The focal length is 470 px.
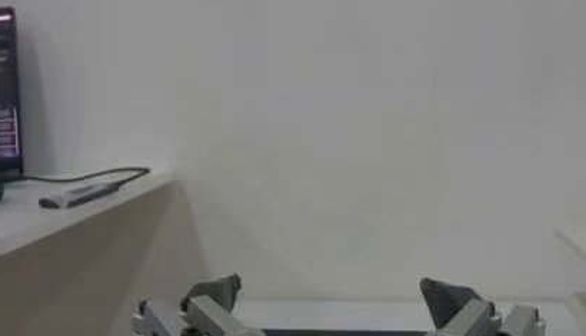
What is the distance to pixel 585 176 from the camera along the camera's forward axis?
1.960 feet

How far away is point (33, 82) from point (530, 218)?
30.11 inches

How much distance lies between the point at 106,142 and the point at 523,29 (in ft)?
2.03

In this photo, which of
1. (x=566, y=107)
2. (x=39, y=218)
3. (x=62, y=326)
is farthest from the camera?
(x=62, y=326)

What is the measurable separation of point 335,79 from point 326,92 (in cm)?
2.1

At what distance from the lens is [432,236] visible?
651mm

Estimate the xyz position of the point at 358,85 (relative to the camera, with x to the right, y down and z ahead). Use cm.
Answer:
(9.0, -11.3, 64.2)

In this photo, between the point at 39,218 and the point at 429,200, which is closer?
the point at 39,218

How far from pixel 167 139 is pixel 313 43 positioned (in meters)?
0.26

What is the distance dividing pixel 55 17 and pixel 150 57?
0.547 feet

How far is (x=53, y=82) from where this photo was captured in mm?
742

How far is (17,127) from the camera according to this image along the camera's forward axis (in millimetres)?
726

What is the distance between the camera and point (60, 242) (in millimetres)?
782

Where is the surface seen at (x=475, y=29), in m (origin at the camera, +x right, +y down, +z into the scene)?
(0.237, -0.180, 0.600)

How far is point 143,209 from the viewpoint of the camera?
742 millimetres

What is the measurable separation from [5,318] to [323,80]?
0.69m

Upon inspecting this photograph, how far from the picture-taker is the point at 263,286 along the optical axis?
0.72 m

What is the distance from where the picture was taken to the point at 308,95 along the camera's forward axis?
2.161 ft

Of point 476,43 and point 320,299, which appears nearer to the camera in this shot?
point 476,43

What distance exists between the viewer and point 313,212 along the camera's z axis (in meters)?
0.68

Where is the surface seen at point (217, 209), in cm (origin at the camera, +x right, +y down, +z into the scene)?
(-11.2, 6.2, 71.5)

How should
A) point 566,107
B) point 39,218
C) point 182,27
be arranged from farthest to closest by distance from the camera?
point 182,27 → point 566,107 → point 39,218

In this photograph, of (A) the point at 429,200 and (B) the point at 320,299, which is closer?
(A) the point at 429,200
